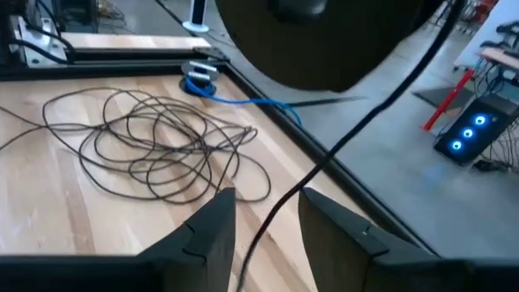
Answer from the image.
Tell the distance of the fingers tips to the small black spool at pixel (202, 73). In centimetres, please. I'd put it at 42 centimetres.
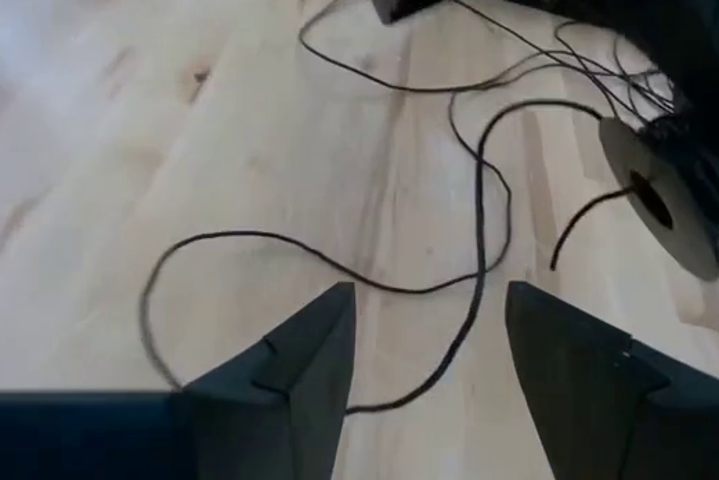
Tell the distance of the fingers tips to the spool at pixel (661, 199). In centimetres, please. I'd put it at 9 centimetres.
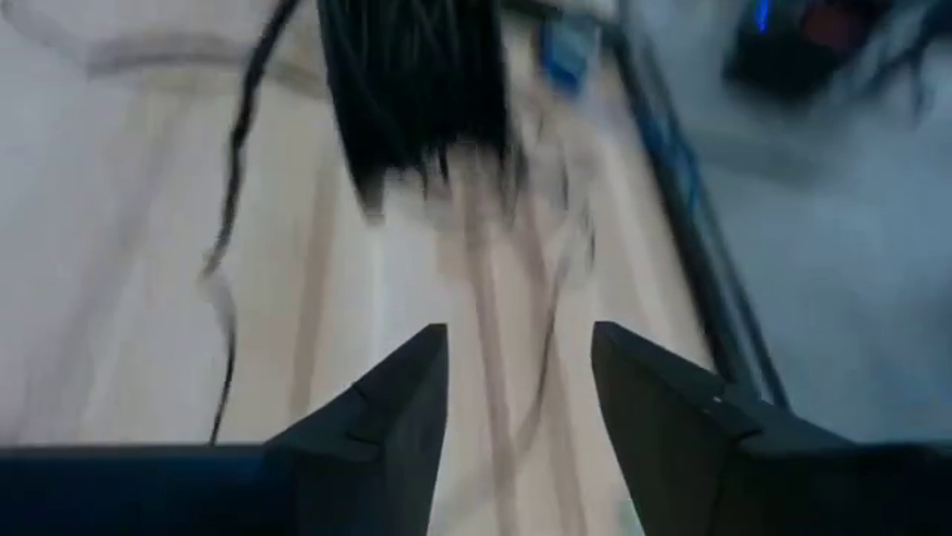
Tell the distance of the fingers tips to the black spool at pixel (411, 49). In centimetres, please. I'd put it at 7 centimetres.
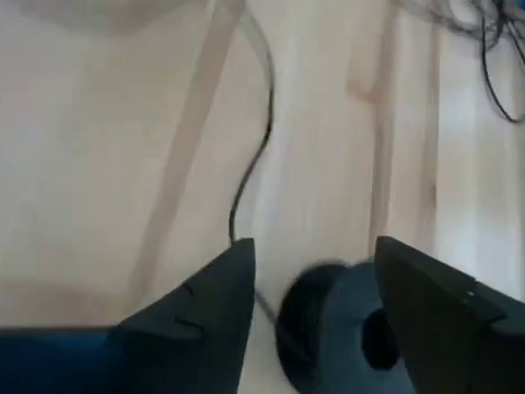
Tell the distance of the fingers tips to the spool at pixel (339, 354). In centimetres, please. I'd put it at 6 centimetres.
